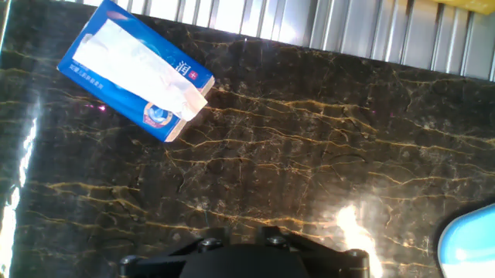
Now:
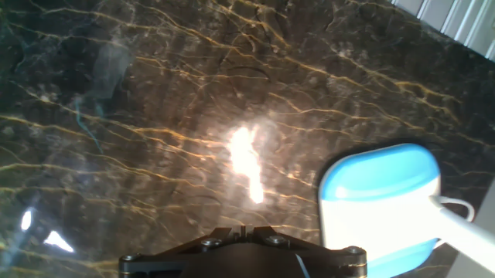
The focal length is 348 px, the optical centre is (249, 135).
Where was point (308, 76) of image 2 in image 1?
[401, 152]
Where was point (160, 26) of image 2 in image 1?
[272, 138]
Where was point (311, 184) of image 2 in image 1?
[427, 249]
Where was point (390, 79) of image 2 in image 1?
[479, 138]
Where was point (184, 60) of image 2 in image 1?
[293, 159]
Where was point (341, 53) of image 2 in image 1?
[426, 126]
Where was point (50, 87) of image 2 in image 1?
[202, 199]
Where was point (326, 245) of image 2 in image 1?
out of view
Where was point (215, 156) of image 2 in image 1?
[332, 235]
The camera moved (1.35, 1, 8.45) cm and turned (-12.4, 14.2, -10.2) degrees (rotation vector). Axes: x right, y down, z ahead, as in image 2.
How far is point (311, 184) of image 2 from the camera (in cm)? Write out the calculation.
In image 1: (427, 249)
Lens distortion: small
With the camera's turn undone = (427, 249) rotated by (12.4, -14.2, 10.2) degrees = (310, 183)
Parallax in x = 310 - 311 = -1 px, too small to triangulate
Depth by eye ≈ 40.7 cm
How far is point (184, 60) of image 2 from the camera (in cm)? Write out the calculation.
In image 1: (293, 159)
Lens distortion: small
With the camera's turn undone = (293, 159) rotated by (12.4, -14.2, 10.2) degrees = (208, 83)
Parallax in x = 208 - 184 = 24 px
Pixels from centre = 208 - 249 = -41 px
Depth = (focal length × move right - pixels from centre × move ahead) / parallax = (348 × 1.35 - (-41) × 8.45) / 24 = (469.8 - (-346.45)) / 24 = 816.25 / 24 = 34.0 cm
